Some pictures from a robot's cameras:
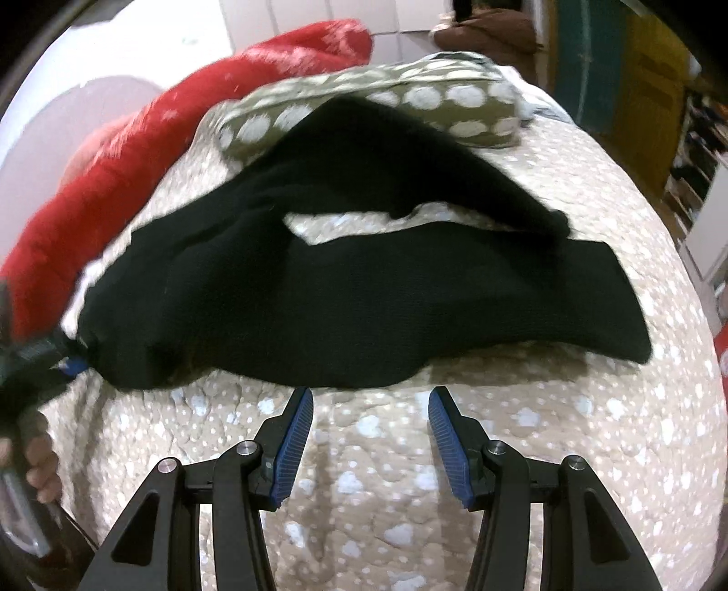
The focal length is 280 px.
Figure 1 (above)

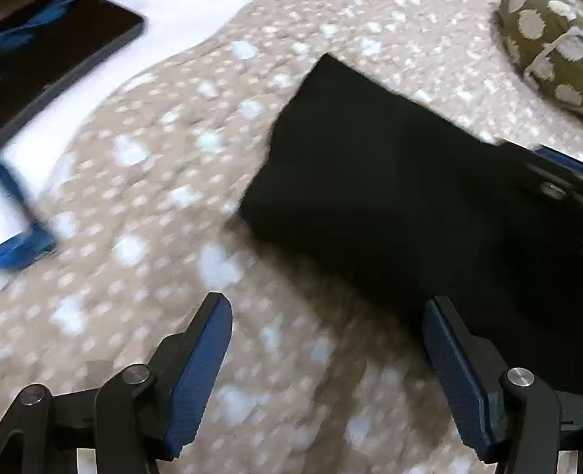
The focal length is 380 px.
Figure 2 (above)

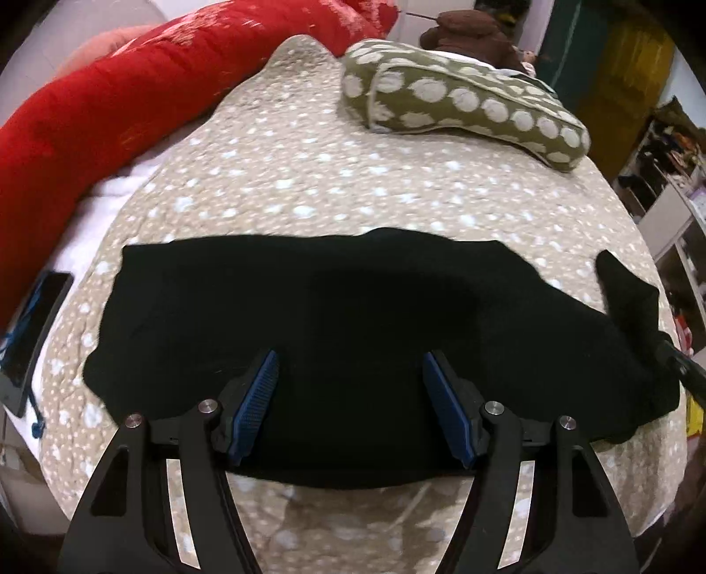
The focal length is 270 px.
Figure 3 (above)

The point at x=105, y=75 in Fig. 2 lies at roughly 16.1 centimetres from the camera.
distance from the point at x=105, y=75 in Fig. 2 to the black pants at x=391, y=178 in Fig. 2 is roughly 14.9 centimetres
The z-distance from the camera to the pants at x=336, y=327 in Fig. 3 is 12.7 centimetres.
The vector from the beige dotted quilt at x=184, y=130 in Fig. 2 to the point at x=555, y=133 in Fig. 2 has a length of 36.2 centimetres.
